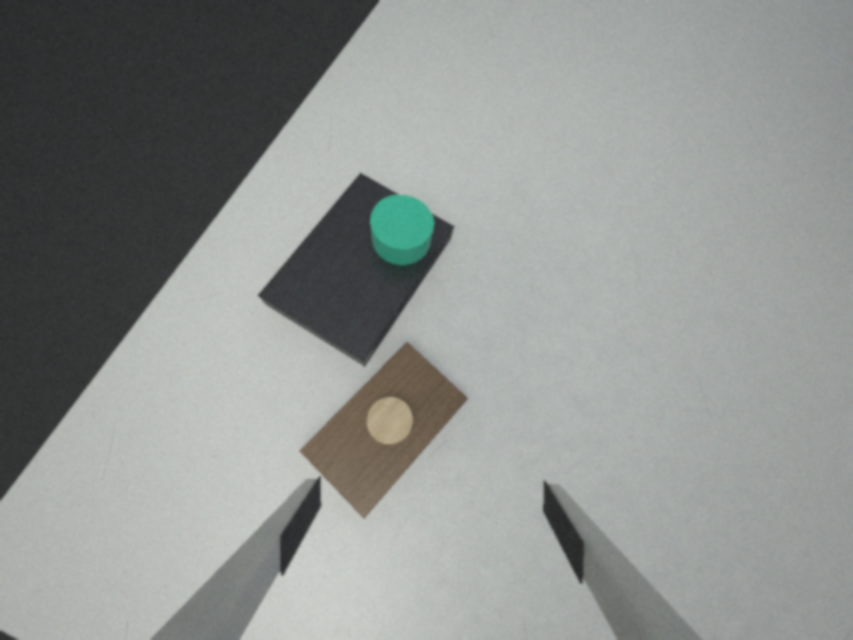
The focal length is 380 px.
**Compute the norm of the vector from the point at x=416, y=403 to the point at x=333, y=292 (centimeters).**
11 cm

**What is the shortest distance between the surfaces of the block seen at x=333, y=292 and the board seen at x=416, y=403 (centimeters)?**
1 cm

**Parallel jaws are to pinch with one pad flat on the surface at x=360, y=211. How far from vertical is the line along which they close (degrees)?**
0 degrees

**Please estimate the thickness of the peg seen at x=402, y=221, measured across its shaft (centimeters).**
5 cm

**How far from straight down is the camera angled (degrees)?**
19 degrees

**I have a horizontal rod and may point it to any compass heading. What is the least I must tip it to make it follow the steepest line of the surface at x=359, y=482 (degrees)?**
0 degrees

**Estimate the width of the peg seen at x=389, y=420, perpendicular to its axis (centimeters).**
3 cm

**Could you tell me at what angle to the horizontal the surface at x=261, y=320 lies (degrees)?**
0 degrees

